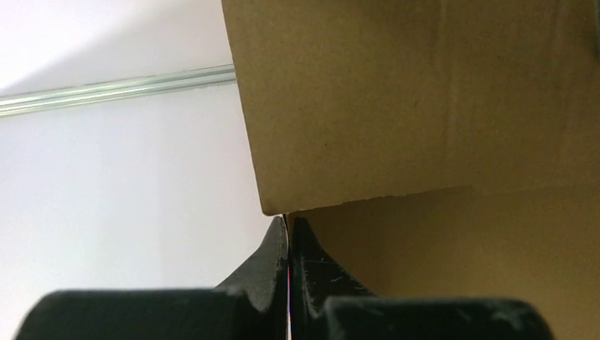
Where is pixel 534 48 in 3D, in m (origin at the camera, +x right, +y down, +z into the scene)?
(0.060, -0.031, 0.094)

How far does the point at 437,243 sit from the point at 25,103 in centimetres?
93.5

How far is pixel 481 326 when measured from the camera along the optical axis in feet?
0.11

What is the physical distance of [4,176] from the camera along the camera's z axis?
751mm

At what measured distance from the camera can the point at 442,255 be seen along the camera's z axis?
0.524ft

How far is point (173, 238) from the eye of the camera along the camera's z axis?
27.93 inches

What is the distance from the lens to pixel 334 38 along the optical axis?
0.304ft

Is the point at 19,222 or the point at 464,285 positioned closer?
the point at 464,285

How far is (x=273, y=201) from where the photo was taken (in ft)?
0.34

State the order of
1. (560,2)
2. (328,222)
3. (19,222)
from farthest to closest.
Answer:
(19,222)
(328,222)
(560,2)

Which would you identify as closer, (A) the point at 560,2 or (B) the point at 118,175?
(A) the point at 560,2

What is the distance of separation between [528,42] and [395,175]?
47 millimetres

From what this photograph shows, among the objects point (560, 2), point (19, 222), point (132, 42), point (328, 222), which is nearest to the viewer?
point (560, 2)

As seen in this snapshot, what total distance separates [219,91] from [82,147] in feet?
1.05

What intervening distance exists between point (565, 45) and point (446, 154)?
3.9 cm

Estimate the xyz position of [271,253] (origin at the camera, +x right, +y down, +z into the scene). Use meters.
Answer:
(-0.008, 0.023, 0.101)

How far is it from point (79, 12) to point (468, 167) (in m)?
0.69

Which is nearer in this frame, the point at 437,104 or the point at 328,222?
the point at 437,104

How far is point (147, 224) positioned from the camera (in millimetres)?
718

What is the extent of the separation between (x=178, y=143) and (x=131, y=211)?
0.553 feet

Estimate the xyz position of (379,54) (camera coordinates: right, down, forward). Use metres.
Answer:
(0.020, -0.030, 0.094)

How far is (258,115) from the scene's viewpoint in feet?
0.32

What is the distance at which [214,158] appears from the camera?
0.76 m
